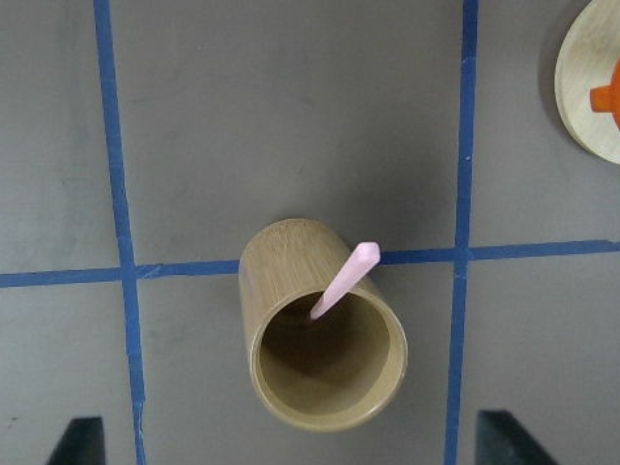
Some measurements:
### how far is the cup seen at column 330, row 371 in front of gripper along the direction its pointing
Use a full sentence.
The fingertips would draw level with the cup seen at column 330, row 371 after a forward move of 20.0 cm.

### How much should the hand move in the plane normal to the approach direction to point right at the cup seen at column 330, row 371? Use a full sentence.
The in-plane displacement from the gripper axis to the cup seen at column 330, row 371 amounts to 4.1 cm to the right and 6.3 cm down.

